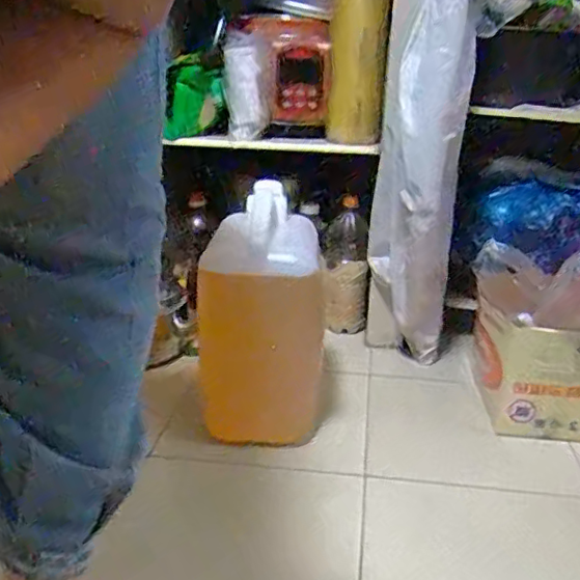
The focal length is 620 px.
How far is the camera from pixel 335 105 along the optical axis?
1.14m

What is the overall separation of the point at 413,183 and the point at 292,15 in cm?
40.4

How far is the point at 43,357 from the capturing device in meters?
0.44

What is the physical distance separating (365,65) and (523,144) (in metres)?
0.31

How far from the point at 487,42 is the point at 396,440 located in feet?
2.46

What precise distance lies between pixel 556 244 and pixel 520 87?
1.013ft

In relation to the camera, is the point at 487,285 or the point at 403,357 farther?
the point at 403,357

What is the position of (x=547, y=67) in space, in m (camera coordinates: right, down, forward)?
(0.451, -0.388, 1.089)

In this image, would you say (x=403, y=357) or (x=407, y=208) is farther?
(x=403, y=357)

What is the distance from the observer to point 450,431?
1048mm

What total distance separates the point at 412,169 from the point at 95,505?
692mm

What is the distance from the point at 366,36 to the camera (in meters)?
1.09

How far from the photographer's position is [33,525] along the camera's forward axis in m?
0.47

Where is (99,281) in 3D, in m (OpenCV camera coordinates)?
(-0.130, -0.005, 0.427)

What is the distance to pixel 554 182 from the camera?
1.01 m

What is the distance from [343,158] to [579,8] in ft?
1.55

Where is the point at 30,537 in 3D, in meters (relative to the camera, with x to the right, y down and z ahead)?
(-0.196, 0.188, 0.469)

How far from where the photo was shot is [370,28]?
1.07 m

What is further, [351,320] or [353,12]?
[351,320]

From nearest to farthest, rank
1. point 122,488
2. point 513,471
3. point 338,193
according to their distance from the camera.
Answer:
point 122,488, point 513,471, point 338,193

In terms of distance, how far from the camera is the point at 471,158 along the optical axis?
4.003ft

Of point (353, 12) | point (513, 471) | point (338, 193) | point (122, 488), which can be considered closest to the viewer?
point (122, 488)

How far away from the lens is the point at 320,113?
1157mm
